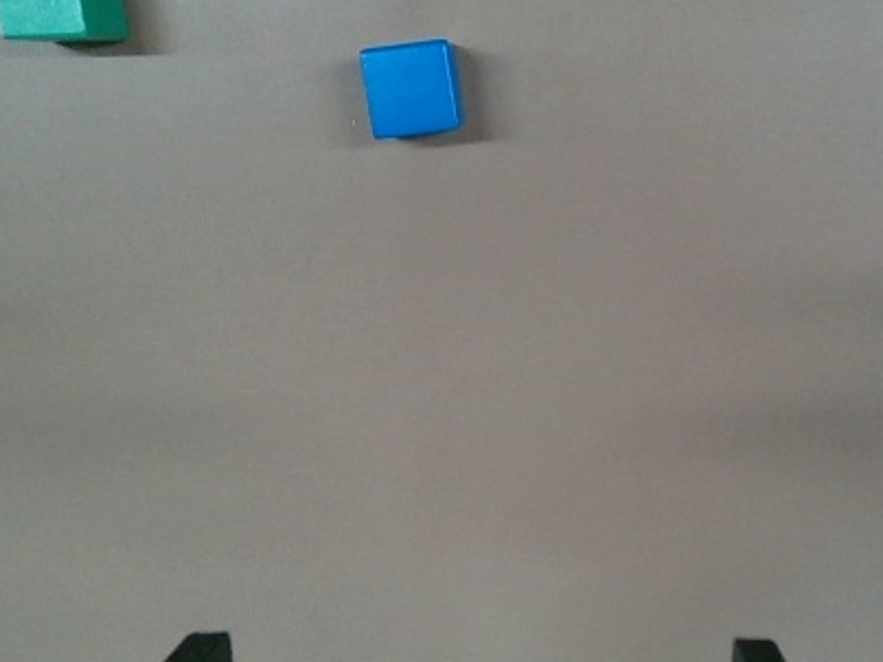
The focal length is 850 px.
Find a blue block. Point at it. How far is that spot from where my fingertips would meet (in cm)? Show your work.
Where the fingertips would meet: at (493, 658), depth ≈ 16.4 cm
Blue block: at (408, 77), depth ≈ 47.6 cm
Forward = object depth - fingertip depth = 47.6 - 16.4 = 31.2 cm
Right of the fingertips ≈ -6.8 cm
Down from the fingertips ≈ -21.3 cm
Distance = √(forward² + right² + down²) = √(31.2² + (-6.8)² + (-21.3)²) = 38.4 cm
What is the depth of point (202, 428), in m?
0.59
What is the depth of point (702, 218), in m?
0.55
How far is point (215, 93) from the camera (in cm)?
52.5
